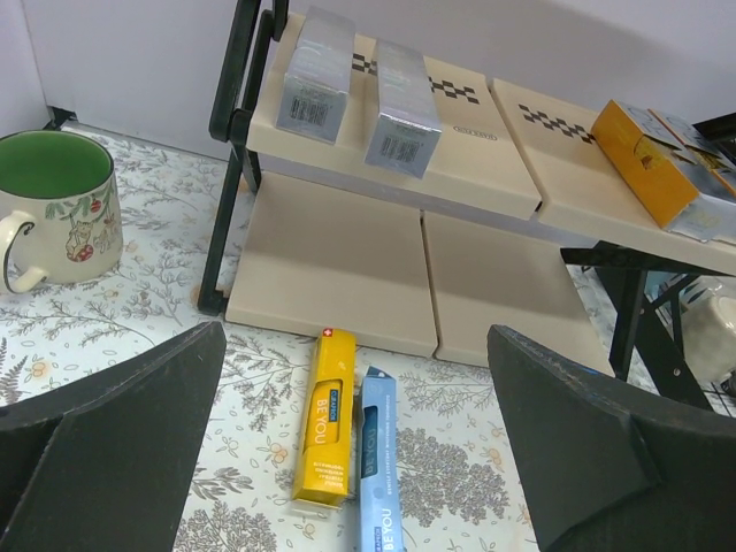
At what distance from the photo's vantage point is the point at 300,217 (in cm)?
57.1

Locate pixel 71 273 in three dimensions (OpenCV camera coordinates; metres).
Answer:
(-0.280, -0.007, 0.436)

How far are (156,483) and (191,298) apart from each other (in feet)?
1.303

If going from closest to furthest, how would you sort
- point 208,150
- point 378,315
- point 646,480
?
point 646,480, point 378,315, point 208,150

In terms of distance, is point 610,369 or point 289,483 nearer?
point 289,483

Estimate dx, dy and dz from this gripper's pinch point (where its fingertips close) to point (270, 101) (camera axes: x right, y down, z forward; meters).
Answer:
(-0.063, -0.148, 0.177)

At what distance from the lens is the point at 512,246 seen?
0.665m

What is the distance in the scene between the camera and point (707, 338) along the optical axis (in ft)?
1.829

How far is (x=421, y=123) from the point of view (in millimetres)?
288

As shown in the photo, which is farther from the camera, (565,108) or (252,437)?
(565,108)

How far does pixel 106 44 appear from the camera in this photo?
553 millimetres

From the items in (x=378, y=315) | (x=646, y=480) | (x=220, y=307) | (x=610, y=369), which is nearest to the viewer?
(x=646, y=480)

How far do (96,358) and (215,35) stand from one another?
39.9 cm

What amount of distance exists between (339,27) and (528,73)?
315 millimetres

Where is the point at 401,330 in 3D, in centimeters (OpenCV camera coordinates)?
(4.7, 5.5, 49.8)

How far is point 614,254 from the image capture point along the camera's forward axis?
58.8cm

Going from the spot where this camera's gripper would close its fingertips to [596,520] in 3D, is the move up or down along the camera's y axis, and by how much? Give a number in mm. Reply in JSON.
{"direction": "down", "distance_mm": 27}

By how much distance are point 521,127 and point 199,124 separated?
0.429 m

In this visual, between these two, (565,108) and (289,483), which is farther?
(565,108)

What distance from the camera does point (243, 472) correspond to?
377 mm

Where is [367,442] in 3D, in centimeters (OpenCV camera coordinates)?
(0.7, 14.2, 39.6)

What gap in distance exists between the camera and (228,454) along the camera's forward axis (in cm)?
38.3

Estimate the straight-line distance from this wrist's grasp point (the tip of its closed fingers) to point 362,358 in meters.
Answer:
0.346

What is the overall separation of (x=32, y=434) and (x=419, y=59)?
0.404 meters

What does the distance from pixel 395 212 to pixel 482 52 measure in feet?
0.756

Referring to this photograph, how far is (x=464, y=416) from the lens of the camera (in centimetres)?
47.7

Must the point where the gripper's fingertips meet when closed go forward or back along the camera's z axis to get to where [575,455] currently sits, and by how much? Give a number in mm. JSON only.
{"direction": "back", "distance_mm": 59}
